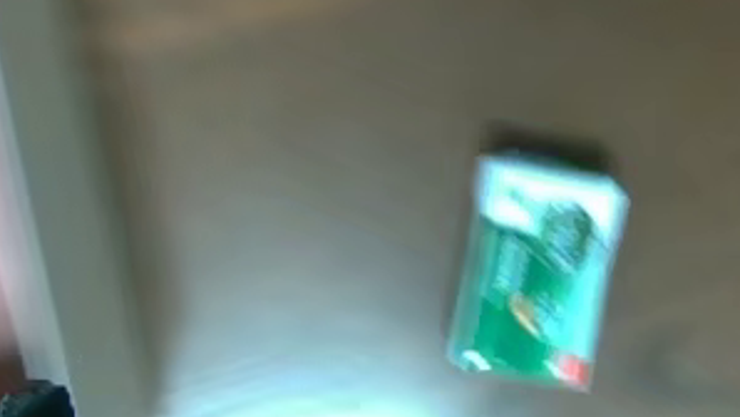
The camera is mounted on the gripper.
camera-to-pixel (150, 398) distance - 35 cm
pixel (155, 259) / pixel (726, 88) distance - 26 cm
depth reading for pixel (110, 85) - 34 cm
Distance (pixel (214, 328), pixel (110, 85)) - 11 cm
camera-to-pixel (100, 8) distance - 34 cm
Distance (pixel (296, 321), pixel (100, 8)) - 16 cm
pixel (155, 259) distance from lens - 35 cm
